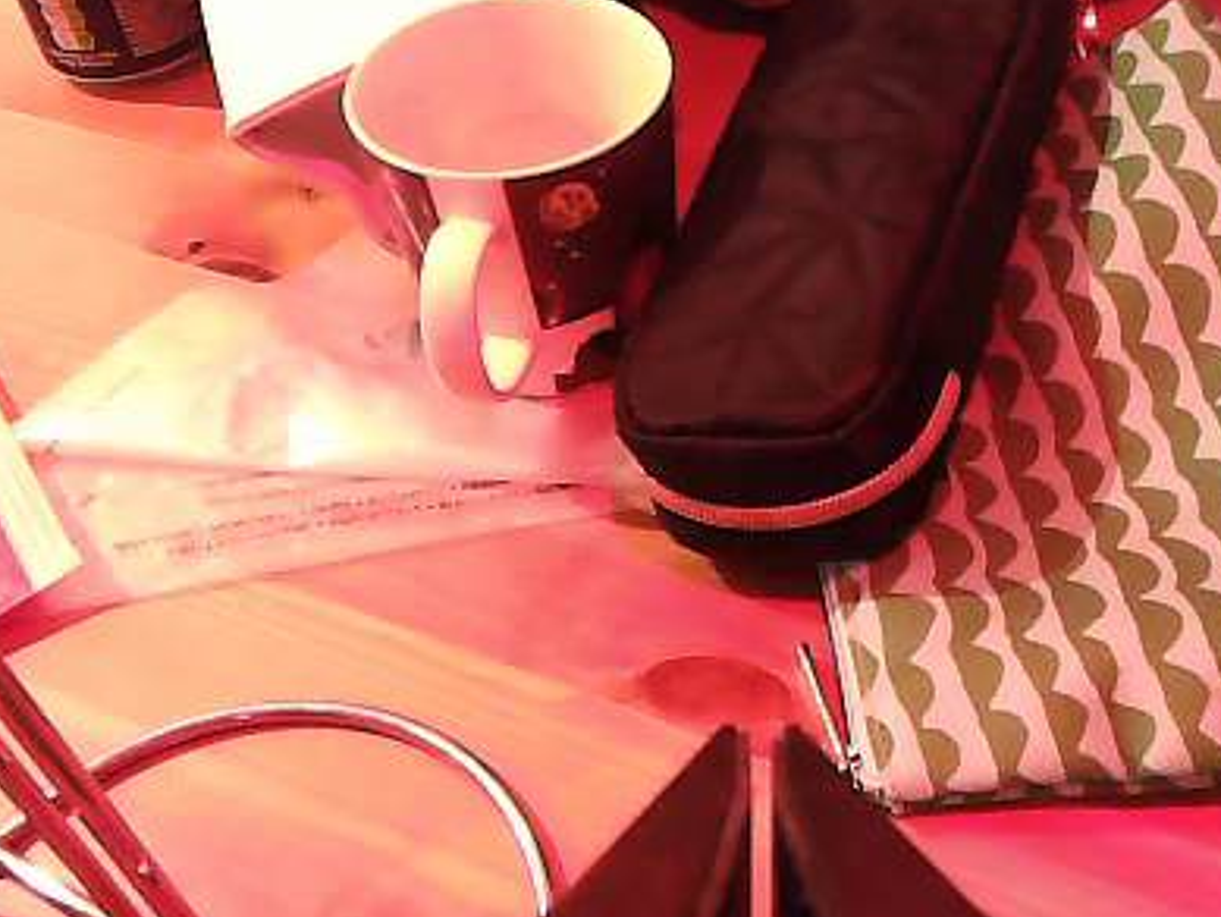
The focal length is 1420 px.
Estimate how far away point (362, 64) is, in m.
0.36
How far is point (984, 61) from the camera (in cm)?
37.6
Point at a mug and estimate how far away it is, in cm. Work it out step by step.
Position in the image: (510, 117)
Edges: (479, 0), (599, 353)
Span in the image = sqrt((599 - 479)**2 + (353 - 0)**2) = 373 px
Real span ~ 9.8 cm
Distance = focal length * real span / span in the image = 1420 * 9.8 / 373 = 37.3 cm
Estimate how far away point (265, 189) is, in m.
0.46
